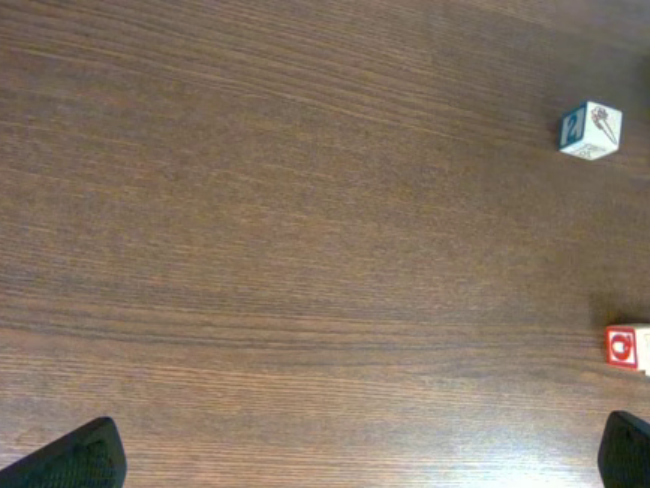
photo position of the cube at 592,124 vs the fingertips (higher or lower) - higher
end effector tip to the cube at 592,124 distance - 332 millimetres
